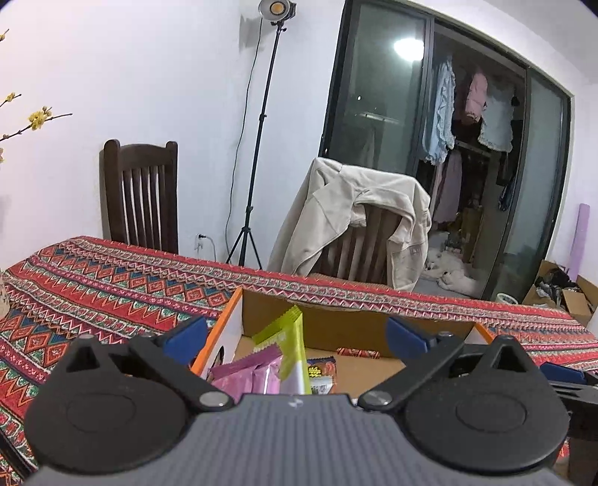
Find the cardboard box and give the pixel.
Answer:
(348, 329)

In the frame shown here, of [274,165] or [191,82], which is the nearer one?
[191,82]

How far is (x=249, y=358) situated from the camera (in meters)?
0.183

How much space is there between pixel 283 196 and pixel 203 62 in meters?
0.947

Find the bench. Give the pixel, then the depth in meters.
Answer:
(93, 277), 0.385 meters

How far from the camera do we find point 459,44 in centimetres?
159.7

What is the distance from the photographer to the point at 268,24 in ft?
4.269

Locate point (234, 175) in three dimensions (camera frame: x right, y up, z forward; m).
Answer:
(-0.370, 0.432, 1.587)

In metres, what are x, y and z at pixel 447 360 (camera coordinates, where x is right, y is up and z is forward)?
(0.048, -0.036, 0.075)

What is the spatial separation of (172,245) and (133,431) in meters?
1.058

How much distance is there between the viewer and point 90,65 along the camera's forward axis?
0.406 m

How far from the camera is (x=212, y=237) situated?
1.526m

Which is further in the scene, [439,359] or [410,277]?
[410,277]

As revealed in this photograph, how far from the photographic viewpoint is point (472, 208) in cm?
331.7

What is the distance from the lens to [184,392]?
6.0 centimetres

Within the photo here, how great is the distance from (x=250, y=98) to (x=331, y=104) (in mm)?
531

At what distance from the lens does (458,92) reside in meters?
2.085

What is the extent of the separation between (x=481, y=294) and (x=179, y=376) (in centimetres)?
270.2

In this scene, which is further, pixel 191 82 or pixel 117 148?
pixel 191 82
